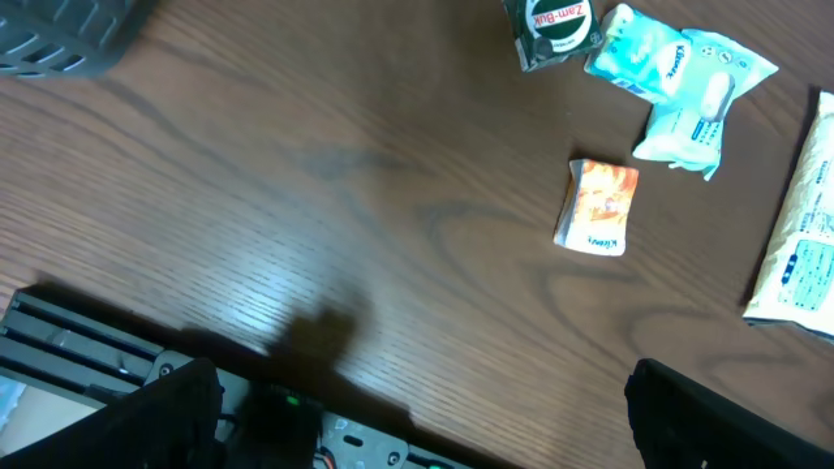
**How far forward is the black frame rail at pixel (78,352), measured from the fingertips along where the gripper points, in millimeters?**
approx. 161 mm

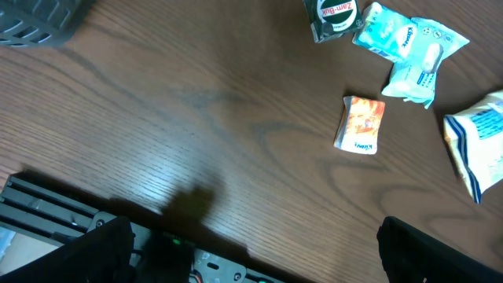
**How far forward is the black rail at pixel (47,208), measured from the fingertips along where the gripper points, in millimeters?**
approx. 163 mm

